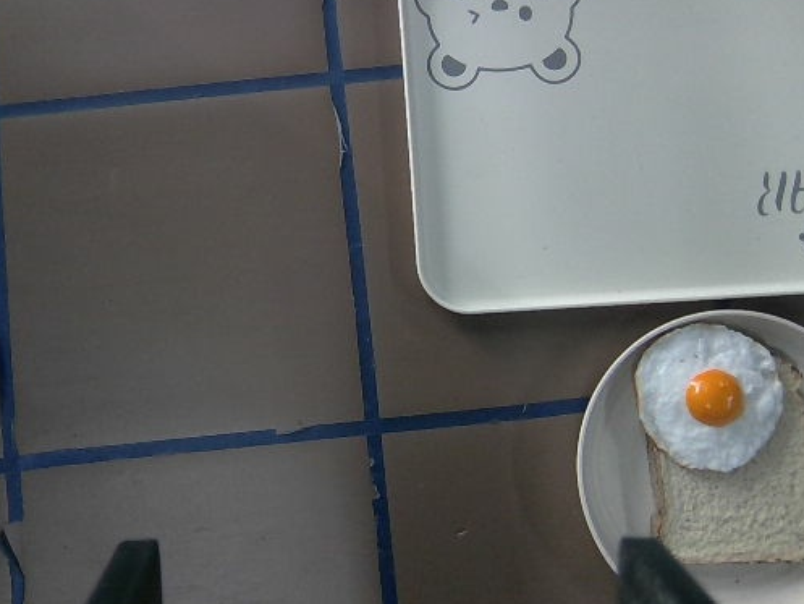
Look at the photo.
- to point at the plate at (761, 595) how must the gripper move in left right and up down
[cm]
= 26.4 right; 16.9 down
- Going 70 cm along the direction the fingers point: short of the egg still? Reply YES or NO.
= NO
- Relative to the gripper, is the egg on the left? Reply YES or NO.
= NO
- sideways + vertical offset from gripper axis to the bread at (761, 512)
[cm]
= 26.1 right; 11.5 down
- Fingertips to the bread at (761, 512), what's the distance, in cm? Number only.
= 41.2
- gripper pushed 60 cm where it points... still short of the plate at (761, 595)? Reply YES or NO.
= NO
